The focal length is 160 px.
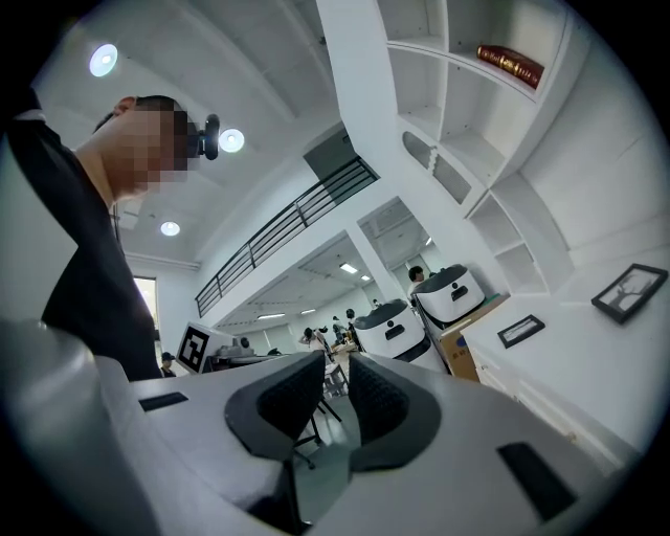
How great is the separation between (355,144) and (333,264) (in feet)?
8.980

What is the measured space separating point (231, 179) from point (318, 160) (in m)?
2.333

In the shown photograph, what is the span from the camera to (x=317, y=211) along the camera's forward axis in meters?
2.960

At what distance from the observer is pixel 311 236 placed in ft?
9.030

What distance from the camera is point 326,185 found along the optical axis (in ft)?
9.994

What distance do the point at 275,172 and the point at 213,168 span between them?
1.621 meters

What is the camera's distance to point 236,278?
140.29 inches

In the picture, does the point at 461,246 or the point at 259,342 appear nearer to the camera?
the point at 461,246

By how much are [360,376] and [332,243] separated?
2.741 metres

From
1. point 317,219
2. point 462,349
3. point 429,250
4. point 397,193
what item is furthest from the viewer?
point 429,250

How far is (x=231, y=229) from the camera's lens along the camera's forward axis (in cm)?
395.8

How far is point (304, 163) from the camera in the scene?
346.1 centimetres

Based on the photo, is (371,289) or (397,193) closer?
(397,193)

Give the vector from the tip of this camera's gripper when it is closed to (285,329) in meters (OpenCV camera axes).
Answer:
(-1.856, 2.151, 5.480)

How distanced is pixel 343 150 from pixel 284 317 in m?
5.536

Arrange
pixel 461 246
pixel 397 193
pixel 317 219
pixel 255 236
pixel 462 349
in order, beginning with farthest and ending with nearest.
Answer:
pixel 255 236 → pixel 317 219 → pixel 397 193 → pixel 461 246 → pixel 462 349

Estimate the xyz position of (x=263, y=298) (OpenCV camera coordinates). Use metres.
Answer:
(-1.948, 0.773, 4.051)

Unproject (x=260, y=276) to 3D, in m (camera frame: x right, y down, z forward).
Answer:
(-1.560, 0.135, 3.117)

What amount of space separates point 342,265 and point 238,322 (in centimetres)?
400.8

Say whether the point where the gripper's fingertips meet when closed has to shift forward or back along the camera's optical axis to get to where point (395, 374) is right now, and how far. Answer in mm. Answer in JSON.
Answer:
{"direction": "back", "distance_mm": 37}

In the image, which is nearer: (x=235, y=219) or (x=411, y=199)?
(x=411, y=199)

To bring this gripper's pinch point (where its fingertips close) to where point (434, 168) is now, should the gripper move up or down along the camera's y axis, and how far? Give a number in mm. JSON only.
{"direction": "up", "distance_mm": 625}

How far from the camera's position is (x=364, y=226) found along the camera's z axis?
293.3 centimetres

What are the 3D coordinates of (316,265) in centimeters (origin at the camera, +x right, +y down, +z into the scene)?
(-44.2, -12.1, 377.8)

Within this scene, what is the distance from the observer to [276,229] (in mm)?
3314

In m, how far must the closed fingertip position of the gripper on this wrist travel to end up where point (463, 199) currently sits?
0.959

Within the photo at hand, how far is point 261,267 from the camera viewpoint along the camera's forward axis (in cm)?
312.9
